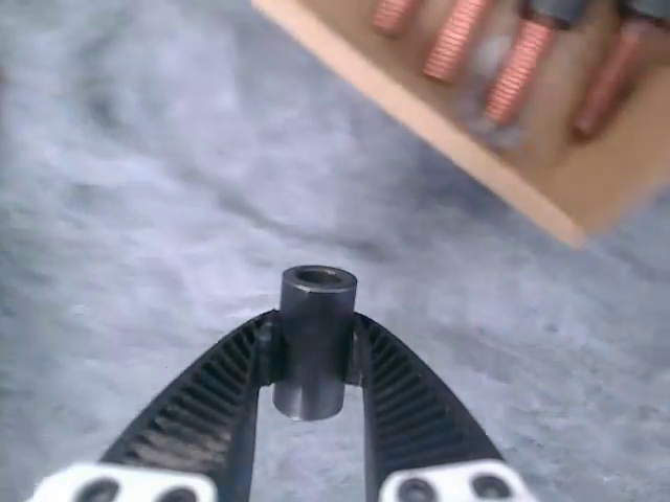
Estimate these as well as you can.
<question>If this photo were flipped left-to-right, on which side would the box seen at (573,185) appear, left or right?</question>
<answer>Left</answer>
<question>With the gripper at the image centre, which of its sides is more likely to bump the box seen at (573,185), left or right?</question>
<answer>Right</answer>
